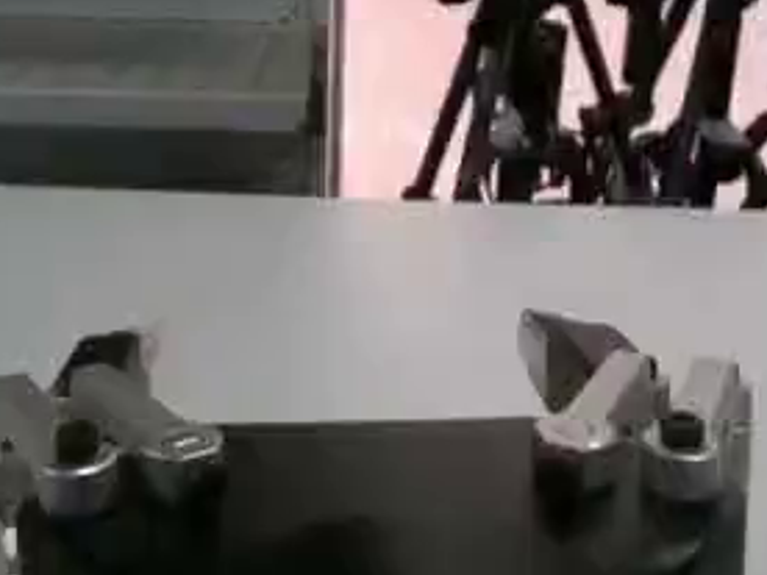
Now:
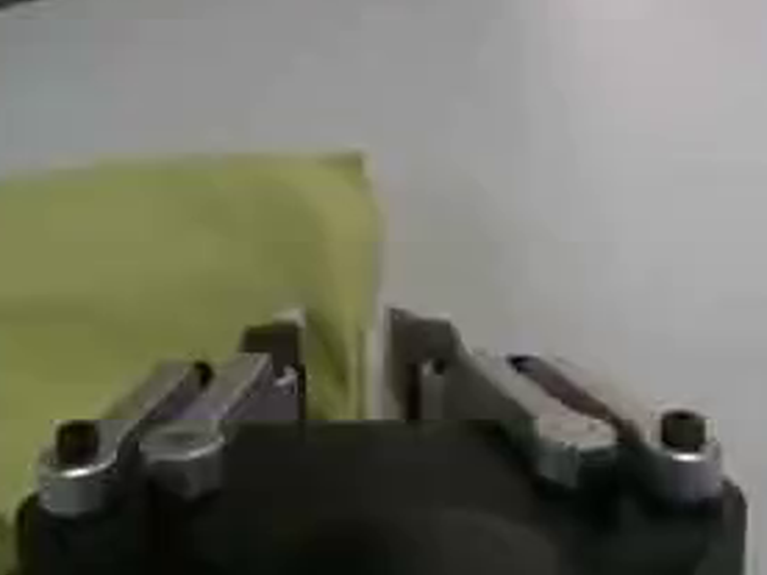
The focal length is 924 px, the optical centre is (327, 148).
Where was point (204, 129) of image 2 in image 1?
out of view
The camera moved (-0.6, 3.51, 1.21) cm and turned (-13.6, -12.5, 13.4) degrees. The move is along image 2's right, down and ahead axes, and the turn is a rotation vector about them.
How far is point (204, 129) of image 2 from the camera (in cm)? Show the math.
Match in image 1: out of view, so can't triangulate
Depth ~ 38.3 cm
